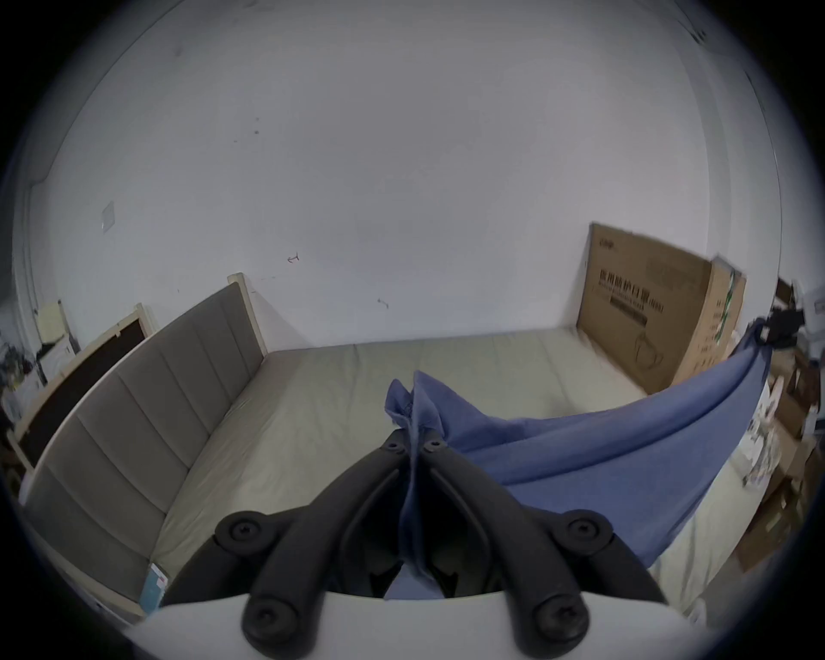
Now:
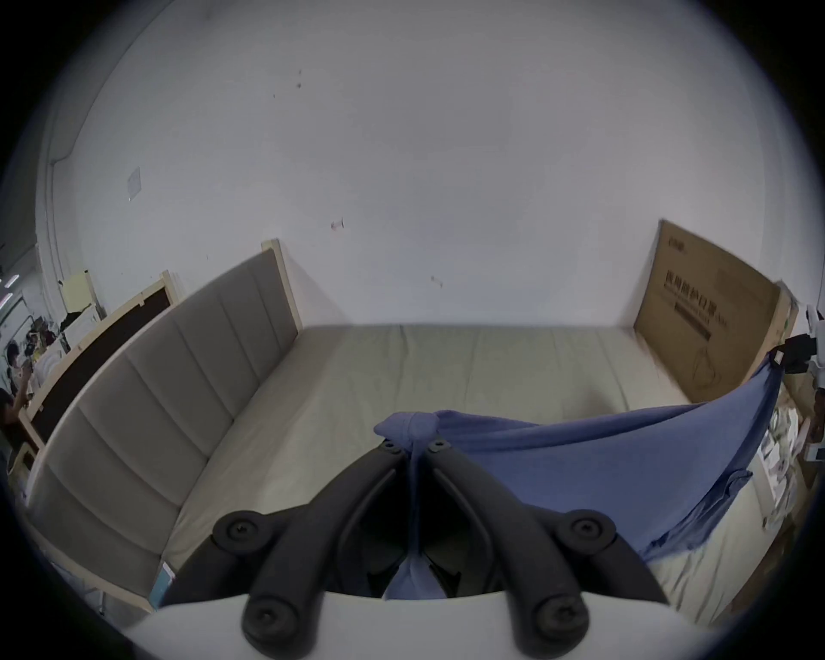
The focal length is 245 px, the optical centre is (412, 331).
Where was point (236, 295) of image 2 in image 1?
[208, 323]
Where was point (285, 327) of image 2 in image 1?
[252, 353]
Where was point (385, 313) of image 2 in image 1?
[340, 335]
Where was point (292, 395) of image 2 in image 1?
[260, 411]
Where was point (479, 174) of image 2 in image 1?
[413, 205]
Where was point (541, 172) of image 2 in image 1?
[469, 197]
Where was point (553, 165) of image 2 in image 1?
[480, 189]
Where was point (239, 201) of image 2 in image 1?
[207, 237]
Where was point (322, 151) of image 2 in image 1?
[278, 192]
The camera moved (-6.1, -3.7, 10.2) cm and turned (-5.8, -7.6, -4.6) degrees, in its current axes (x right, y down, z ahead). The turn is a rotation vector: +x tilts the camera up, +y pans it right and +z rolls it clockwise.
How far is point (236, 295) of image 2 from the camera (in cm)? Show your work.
Match in image 1: (208, 323)
Lens distortion: too large to triangulate
Depth by eye ≈ 60.1 cm
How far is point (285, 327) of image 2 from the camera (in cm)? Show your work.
Match in image 1: (252, 353)
Lens distortion: too large to triangulate
Depth by eye ≈ 85.5 cm
